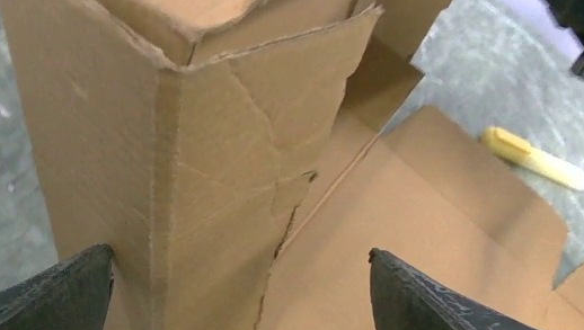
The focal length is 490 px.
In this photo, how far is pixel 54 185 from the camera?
0.146 m

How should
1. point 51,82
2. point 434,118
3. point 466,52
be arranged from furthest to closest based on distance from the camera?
1. point 466,52
2. point 434,118
3. point 51,82

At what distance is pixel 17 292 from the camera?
0.098 meters

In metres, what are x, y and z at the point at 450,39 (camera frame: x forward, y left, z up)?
(0.550, -0.171, 0.134)

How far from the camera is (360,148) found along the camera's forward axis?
1.251ft

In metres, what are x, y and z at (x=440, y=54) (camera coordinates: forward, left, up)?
(0.521, -0.152, 0.113)

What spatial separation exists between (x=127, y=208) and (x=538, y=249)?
1.254 feet

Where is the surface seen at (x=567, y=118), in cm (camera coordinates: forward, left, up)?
(56.4, -30.5, 5.0)

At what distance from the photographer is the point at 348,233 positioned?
0.329 m

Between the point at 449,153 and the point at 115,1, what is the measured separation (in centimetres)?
37.5

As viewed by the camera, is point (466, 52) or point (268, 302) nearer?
point (268, 302)

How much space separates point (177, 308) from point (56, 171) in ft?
0.187

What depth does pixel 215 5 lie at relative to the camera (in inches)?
3.58

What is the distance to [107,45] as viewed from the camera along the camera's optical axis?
0.298 feet

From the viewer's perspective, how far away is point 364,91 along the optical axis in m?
0.399

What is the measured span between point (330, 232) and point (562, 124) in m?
0.361

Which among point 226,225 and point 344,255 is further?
point 344,255

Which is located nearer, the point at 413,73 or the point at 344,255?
the point at 344,255

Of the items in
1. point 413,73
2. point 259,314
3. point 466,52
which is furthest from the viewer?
point 466,52

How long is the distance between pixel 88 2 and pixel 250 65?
3.3 centimetres

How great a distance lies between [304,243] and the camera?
309mm

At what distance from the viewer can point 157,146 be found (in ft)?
0.323

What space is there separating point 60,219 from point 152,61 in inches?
3.89
